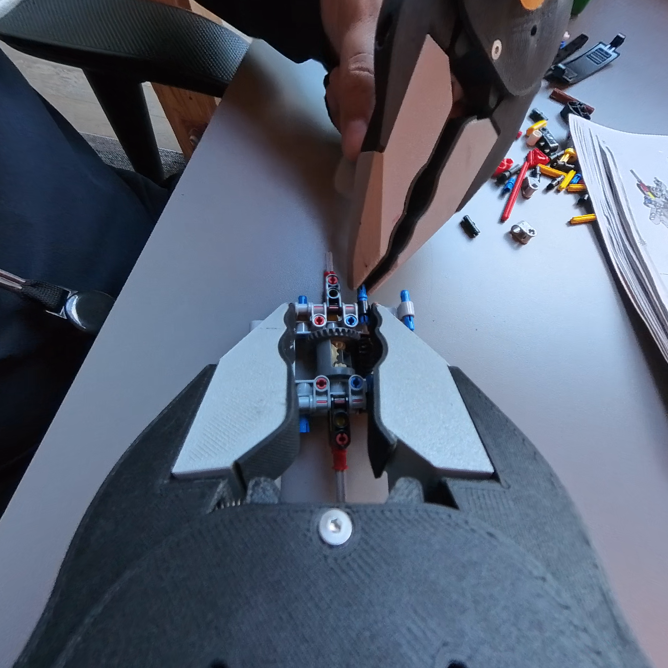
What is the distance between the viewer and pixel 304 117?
22.6 centimetres

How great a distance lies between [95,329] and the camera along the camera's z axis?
6.92 inches

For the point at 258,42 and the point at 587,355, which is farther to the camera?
the point at 258,42

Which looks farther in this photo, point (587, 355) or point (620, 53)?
point (620, 53)

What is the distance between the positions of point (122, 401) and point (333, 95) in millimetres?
206

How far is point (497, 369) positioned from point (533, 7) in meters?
0.164

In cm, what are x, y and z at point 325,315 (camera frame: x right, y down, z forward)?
(-0.4, -0.9, 14.0)

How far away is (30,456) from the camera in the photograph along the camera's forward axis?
0.655 feet

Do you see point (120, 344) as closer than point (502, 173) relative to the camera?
Yes

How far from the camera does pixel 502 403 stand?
159mm

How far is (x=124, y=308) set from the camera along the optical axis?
162 mm

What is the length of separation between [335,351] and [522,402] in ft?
0.372

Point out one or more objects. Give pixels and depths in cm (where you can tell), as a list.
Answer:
- grey gear assembly [331, 358]: 13.4 cm
- textured mesh-covered armrest [119, 39]

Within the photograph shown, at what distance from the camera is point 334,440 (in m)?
0.123

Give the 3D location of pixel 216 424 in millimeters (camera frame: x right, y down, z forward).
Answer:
(-31, 24, 73)

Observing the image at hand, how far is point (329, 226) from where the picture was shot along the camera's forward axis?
0.192 m

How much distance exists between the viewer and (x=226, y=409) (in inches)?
3.03

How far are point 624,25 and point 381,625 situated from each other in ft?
1.849
